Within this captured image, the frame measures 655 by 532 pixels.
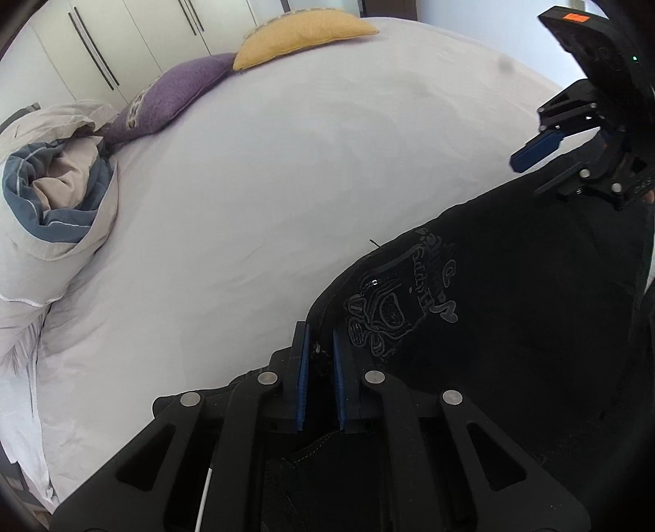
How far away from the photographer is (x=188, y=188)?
0.333 m

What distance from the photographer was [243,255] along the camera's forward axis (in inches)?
9.87

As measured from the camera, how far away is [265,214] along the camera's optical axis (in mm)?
270

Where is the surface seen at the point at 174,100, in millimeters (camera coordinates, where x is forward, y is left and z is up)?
(456, 364, 420)

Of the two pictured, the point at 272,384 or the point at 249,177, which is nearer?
the point at 272,384

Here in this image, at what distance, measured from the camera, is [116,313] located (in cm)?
25.7

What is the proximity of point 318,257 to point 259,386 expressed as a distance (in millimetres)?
168

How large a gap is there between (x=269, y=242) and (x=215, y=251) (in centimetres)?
6.5

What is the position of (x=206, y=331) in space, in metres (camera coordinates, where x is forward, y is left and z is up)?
(0.220, 0.109, -0.059)

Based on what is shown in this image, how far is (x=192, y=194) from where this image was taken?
32.2 centimetres

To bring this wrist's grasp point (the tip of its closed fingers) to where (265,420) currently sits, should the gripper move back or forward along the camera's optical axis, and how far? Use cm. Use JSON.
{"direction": "back", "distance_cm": 6.9}

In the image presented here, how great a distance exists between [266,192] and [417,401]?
27.2 cm

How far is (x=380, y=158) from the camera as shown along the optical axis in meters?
0.276

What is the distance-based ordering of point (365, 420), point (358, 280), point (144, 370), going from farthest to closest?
point (144, 370)
point (358, 280)
point (365, 420)

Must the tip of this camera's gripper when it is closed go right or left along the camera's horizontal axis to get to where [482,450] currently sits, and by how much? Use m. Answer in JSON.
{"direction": "right", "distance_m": 0.045}

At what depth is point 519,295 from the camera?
148 mm

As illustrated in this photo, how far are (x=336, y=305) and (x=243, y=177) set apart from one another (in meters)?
0.262

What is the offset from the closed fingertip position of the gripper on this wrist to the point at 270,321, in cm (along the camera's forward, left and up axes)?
(8.2, 4.3, -1.0)

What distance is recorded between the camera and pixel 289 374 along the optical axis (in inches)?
3.15

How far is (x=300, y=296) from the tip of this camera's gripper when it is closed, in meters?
0.090

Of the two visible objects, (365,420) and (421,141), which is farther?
(421,141)

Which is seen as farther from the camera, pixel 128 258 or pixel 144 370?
pixel 128 258

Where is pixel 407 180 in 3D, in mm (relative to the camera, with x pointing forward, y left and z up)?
(253, -93, 95)

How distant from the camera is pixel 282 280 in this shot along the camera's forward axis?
0.750 feet

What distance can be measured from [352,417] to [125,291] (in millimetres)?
340

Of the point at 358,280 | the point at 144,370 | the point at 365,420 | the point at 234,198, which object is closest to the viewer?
the point at 365,420

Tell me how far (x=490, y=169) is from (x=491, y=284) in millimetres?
175
